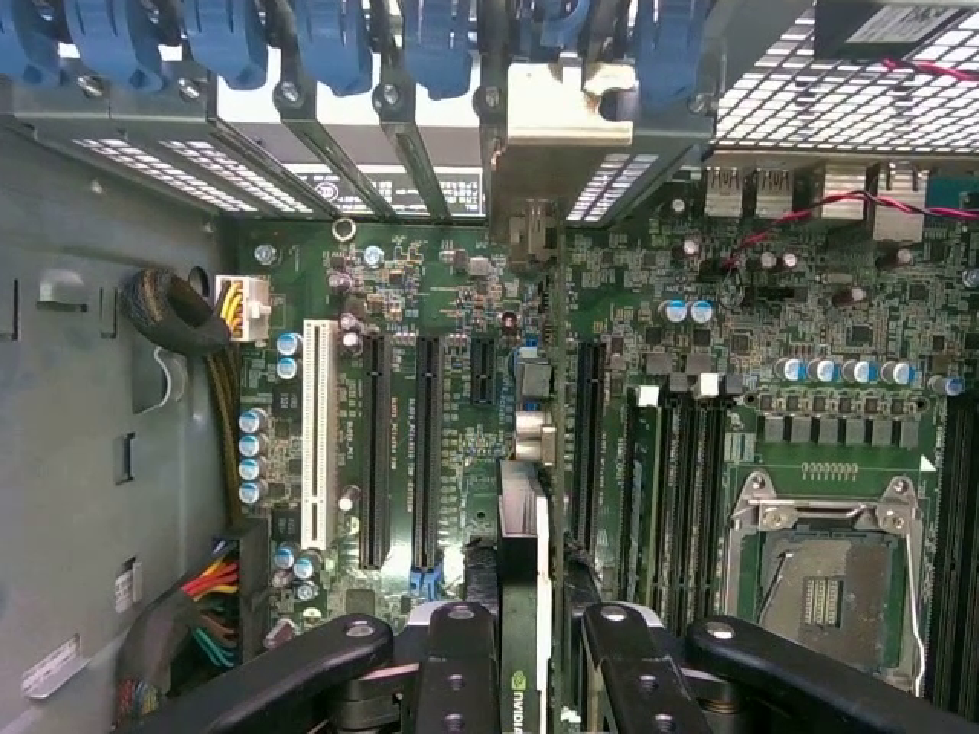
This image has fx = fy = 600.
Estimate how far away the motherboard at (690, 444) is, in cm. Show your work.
Real size: about 27.1 cm
Opposite edges: (240, 427), (943, 455)
Size in pixels = sqrt((943 - 240)^2 + (455 - 427)^2) = 704 px
Distance = focal length * real size / size in pixels = 600 * 27.1 / 704 = 23.1 cm
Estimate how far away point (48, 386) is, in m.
0.145
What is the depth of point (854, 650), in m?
0.235
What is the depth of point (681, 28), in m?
0.104
